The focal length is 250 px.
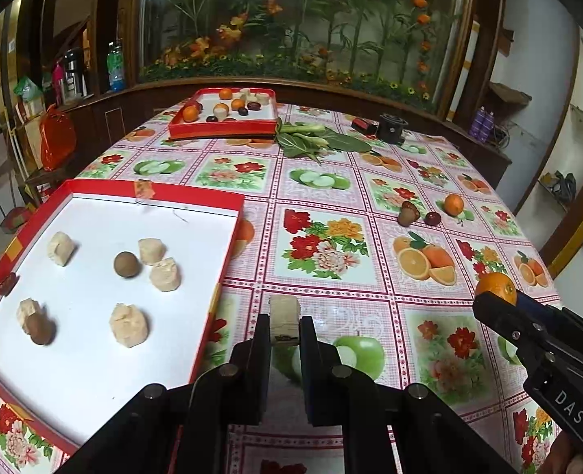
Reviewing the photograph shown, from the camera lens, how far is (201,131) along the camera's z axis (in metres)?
0.402

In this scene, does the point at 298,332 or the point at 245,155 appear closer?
the point at 298,332

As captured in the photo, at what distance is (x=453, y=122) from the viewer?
1306mm

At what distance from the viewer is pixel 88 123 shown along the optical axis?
3.096 ft

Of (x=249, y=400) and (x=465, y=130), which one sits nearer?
(x=249, y=400)

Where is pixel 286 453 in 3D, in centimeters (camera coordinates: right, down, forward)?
(-0.2, 13.4, 11.3)

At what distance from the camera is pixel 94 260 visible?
0.188 meters

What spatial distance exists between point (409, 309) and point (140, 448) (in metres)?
0.228

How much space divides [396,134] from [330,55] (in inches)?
36.06

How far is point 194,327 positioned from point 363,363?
13.0 centimetres

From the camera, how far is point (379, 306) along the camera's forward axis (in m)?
0.207

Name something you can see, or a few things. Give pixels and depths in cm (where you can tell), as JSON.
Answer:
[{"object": "pale chunk", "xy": [284, 318], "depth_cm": 11.1}, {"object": "red tray", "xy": [222, 262]}]

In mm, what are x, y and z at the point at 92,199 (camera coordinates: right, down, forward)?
(-262, -57, 253)

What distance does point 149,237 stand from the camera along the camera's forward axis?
22.2cm

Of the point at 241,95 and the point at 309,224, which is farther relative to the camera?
the point at 241,95

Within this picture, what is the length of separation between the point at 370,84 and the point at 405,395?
1.474 m

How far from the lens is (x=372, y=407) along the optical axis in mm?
57

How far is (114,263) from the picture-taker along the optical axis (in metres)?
0.171
